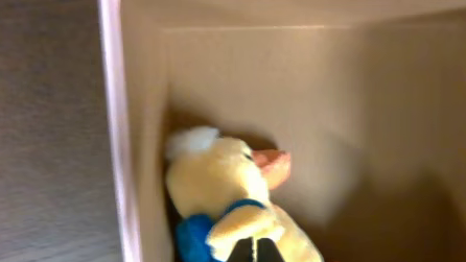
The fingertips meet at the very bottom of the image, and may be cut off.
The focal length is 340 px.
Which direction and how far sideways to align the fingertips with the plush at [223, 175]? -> Left: 1.6 cm.
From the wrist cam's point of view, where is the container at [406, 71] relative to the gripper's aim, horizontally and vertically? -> Right: 9.5 cm; up: 1.4 cm.
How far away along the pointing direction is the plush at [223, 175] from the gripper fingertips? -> 7.0 cm.
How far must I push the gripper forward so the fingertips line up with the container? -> 14.2 cm.
